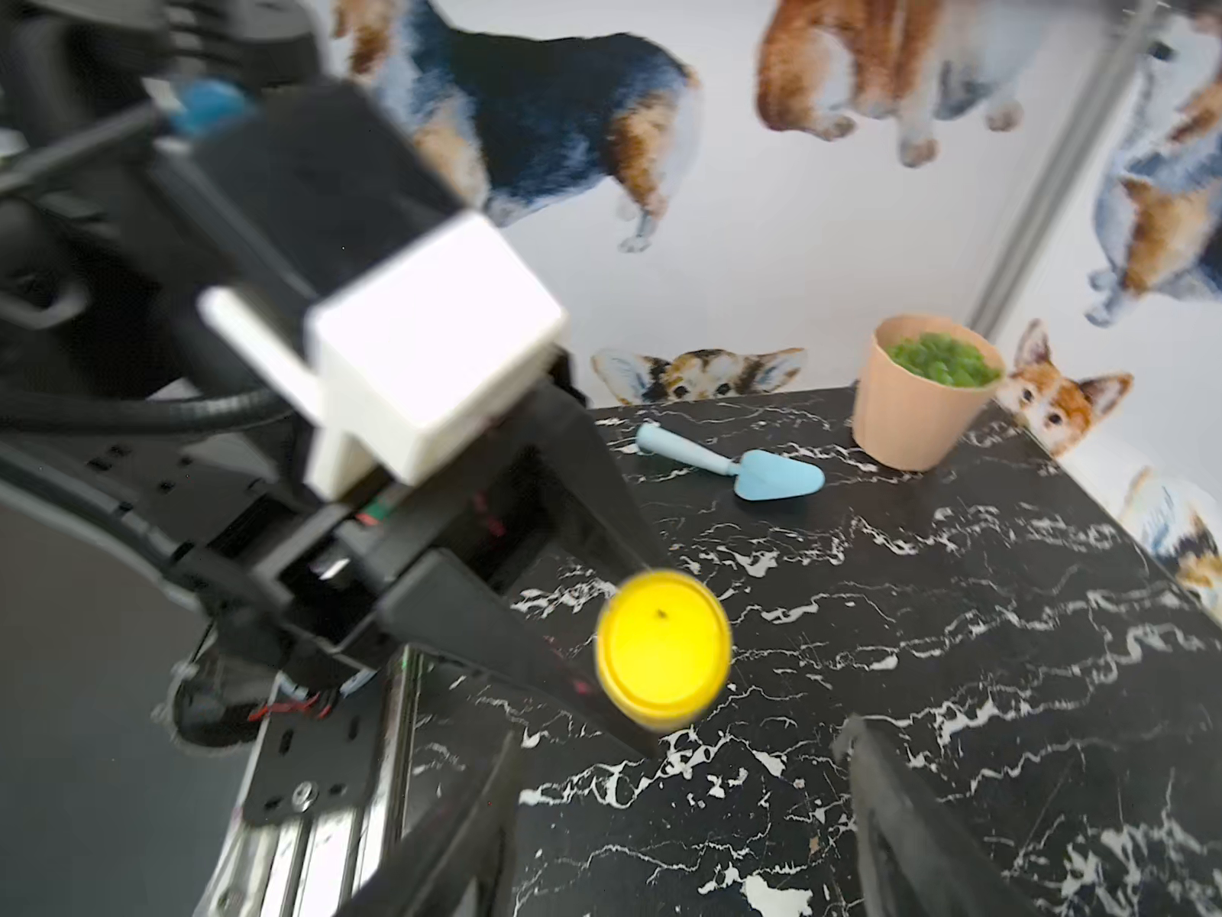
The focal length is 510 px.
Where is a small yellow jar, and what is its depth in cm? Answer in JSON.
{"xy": [664, 638], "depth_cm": 12.2}
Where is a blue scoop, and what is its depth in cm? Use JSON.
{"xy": [771, 475], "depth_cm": 53.3}
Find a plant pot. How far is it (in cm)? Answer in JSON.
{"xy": [913, 415], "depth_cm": 51.2}
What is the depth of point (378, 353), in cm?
6.7
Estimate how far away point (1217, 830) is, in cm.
35.5
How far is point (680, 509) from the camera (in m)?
0.509
